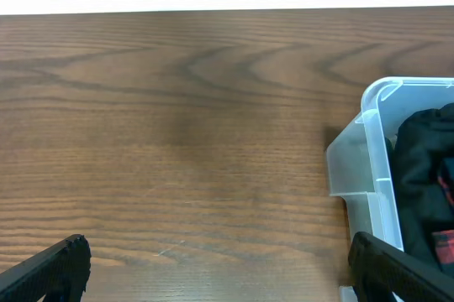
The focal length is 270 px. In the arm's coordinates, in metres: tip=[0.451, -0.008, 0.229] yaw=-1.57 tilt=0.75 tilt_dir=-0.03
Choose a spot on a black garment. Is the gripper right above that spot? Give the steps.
Black garment: pixel (439, 134)
Spot straight below the gripper: (206, 238)
Gap right in the image ≈ 0.219 m
Gap up in the image ≈ 0.097 m
Image right, in the arm's axes = (cos(yaw), sin(yaw)) = (cos(-1.57), sin(-1.57)) = (0.001, -1.000)
Image up, in the arm's axes = (-sin(yaw), cos(yaw)) = (1.000, 0.001)
Move = gap right × image right + gap up × image up = 0.219 × (0.001, -1.000) + 0.097 × (1.000, 0.001) = (0.097, -0.219) m
Goal = tip + move = (0.451, -0.008) + (0.097, -0.219) = (0.548, -0.227) m
Length of the move = √(0.097² + (-0.219)²) = 0.240 m
Lined up (within 0.02 m)? 0.240 ≥ 0.02, so no
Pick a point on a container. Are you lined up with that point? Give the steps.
Container: pixel (395, 96)
Spot straight below the gripper: (206, 238)
Gap right in the image ≈ 0.164 m
Gap up in the image ≈ 0.122 m
Image right, in the arm's axes = (cos(yaw), sin(yaw)) = (cos(-1.57), sin(-1.57)) = (0.001, -1.000)
Image up, in the arm's axes = (-sin(yaw), cos(yaw)) = (1.000, 0.001)
Move = gap right × image right + gap up × image up = 0.164 × (0.001, -1.000) + 0.122 × (1.000, 0.001) = (0.122, -0.164) m
Goal = tip + move = (0.451, -0.008) + (0.122, -0.164) = (0.573, -0.172) m
Length of the move = √(0.122² + (-0.164)²) = 0.204 m
Lined up (within 0.02 m)? 0.204 ≥ 0.02, so no
